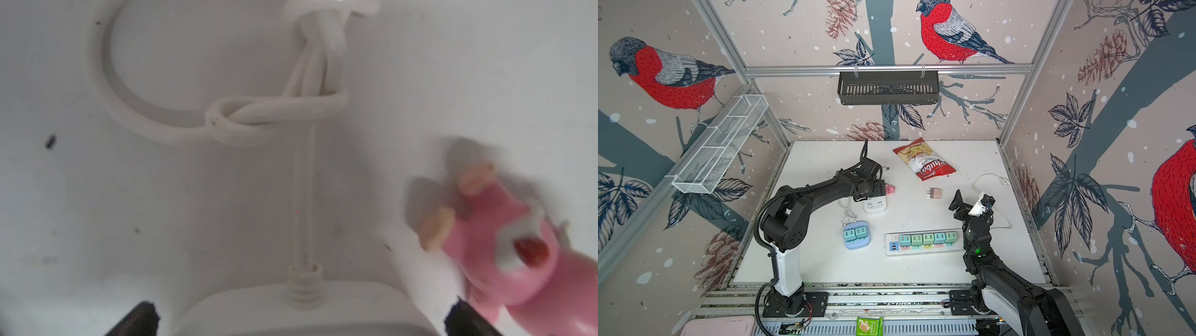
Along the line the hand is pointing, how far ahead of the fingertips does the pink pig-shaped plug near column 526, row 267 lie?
~0.9 centimetres

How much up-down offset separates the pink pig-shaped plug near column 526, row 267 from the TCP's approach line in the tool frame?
0.9 centimetres up

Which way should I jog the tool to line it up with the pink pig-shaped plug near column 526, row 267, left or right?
right

